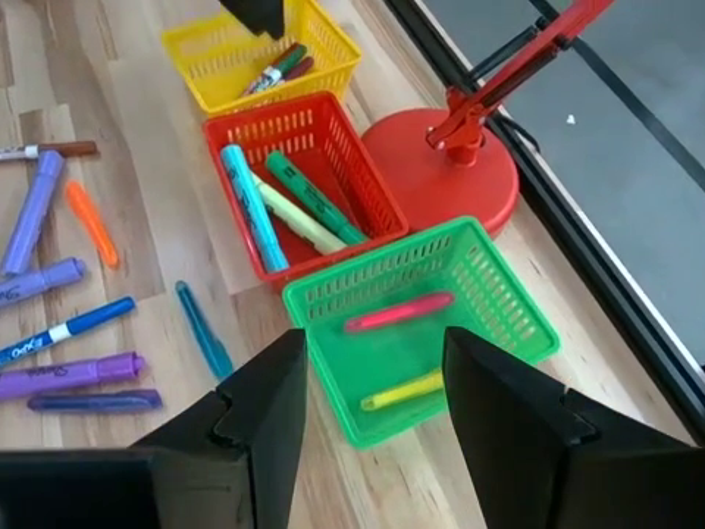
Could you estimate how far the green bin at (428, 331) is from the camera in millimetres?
Close to 362 mm.

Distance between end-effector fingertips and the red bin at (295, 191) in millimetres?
approx 305 mm

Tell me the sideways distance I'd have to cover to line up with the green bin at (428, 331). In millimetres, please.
For the green bin at (428, 331): 60 mm to the right.

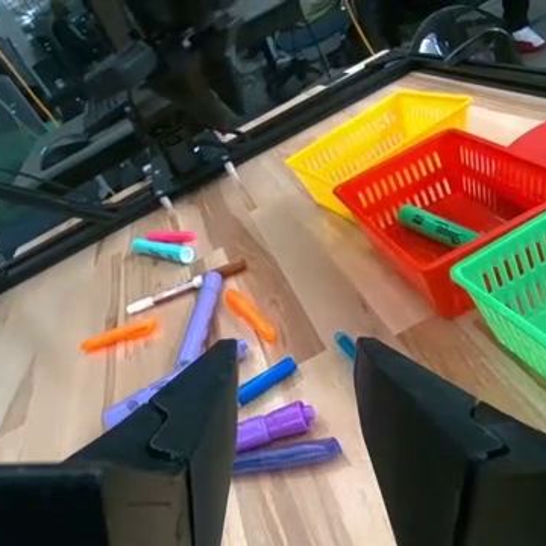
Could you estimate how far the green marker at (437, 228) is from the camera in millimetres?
Close to 373 mm.

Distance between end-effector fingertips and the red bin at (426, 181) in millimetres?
approx 348 mm

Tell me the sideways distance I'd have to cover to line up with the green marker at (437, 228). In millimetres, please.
For the green marker at (437, 228): 128 mm to the right.

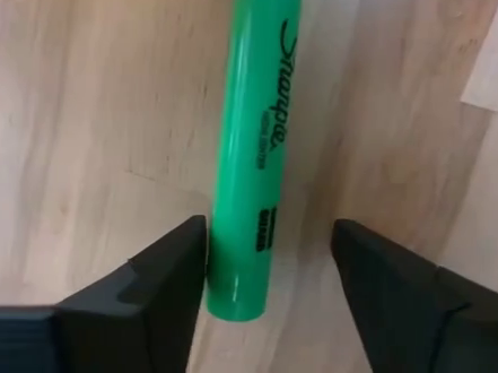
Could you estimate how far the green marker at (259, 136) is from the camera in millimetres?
Close to 85 mm.

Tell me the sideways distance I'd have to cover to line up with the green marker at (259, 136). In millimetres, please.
For the green marker at (259, 136): 7 mm to the left.

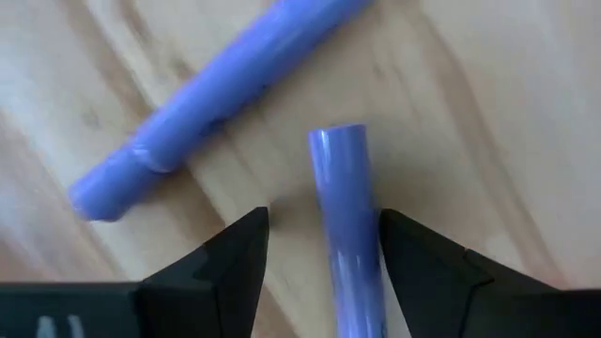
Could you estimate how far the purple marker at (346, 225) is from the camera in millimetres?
Close to 97 mm.

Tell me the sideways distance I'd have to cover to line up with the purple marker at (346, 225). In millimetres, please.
For the purple marker at (346, 225): 4 mm to the right.

